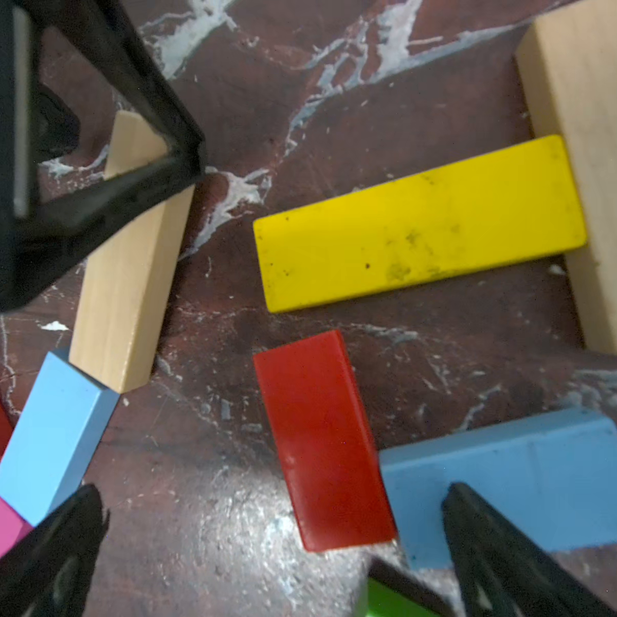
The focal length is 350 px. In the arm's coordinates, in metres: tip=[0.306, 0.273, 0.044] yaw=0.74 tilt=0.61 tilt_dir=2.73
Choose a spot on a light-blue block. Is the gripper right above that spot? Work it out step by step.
Light-blue block: at (68, 412)
Going straight down, the gripper lands at: (286, 477)
Gap right in the picture ≈ -0.086 m
Gap up in the picture ≈ 0.014 m
Picture right, in the arm's axes = (cos(yaw), sin(yaw)) = (cos(0.74), sin(0.74)) = (0.738, 0.674)
Picture up, in the arm's axes = (-sin(yaw), cos(yaw)) = (-0.674, 0.738)
Move = gap right · picture right + gap up · picture up = -0.086 · (0.738, 0.674) + 0.014 · (-0.674, 0.738) = (-0.073, -0.048) m
New position = tip + move = (0.306, 0.273) + (-0.073, -0.048) = (0.233, 0.225) m
Length of the move = √((-0.073)² + (-0.048)²) = 0.087 m
Lined up (within 0.02 m)? 0.087 ≥ 0.02, so no
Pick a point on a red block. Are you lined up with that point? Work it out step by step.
Red block: at (325, 442)
Going straight down, the gripper lands at: (286, 477)
Gap right in the picture ≈ 0.012 m
Gap up in the picture ≈ 0.011 m
Picture right, in the arm's axes = (cos(yaw), sin(yaw)) = (cos(0.74), sin(0.74)) = (0.738, 0.674)
Picture up, in the arm's axes = (-sin(yaw), cos(yaw)) = (-0.674, 0.738)
Move = gap right · picture right + gap up · picture up = 0.012 · (0.738, 0.674) + 0.011 · (-0.674, 0.738) = (0.001, 0.016) m
New position = tip + move = (0.306, 0.273) + (0.001, 0.016) = (0.307, 0.289) m
Length of the move = √(0.001² + 0.016²) = 0.016 m
Lined up (within 0.02 m)? 0.016 < 0.02, so yes
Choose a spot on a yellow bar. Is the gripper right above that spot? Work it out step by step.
Yellow bar: at (482, 213)
Going straight down, the gripper lands at: (286, 477)
Gap right in the picture ≈ 0.057 m
Gap up in the picture ≈ 0.075 m
Picture right, in the arm's axes = (cos(yaw), sin(yaw)) = (cos(0.74), sin(0.74)) = (0.738, 0.674)
Picture up, in the arm's axes = (-sin(yaw), cos(yaw)) = (-0.674, 0.738)
Move = gap right · picture right + gap up · picture up = 0.057 · (0.738, 0.674) + 0.075 · (-0.674, 0.738) = (-0.008, 0.094) m
New position = tip + move = (0.306, 0.273) + (-0.008, 0.094) = (0.298, 0.367) m
Length of the move = √((-0.008)² + 0.094²) = 0.094 m
Lined up (within 0.02 m)? 0.094 ≥ 0.02, so no
